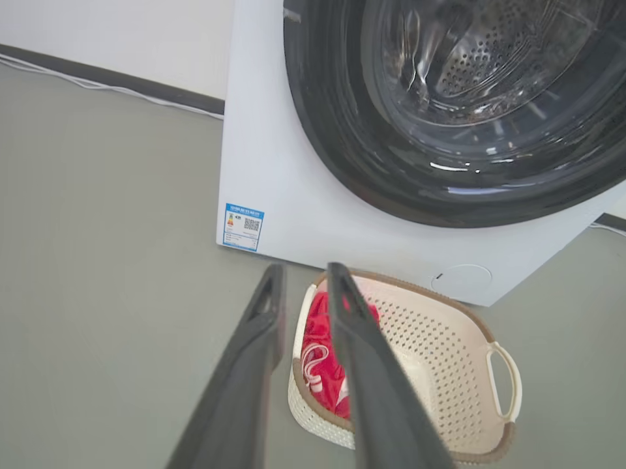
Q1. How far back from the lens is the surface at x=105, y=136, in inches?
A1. 30.5 in

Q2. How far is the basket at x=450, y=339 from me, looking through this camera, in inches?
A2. 20.6 in

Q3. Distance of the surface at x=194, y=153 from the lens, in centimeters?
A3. 80.5 cm

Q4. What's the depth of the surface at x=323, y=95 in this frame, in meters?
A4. 0.372 m

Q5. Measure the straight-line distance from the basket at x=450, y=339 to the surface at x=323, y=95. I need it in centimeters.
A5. 42.4 cm

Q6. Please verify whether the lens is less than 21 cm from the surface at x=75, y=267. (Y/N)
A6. N

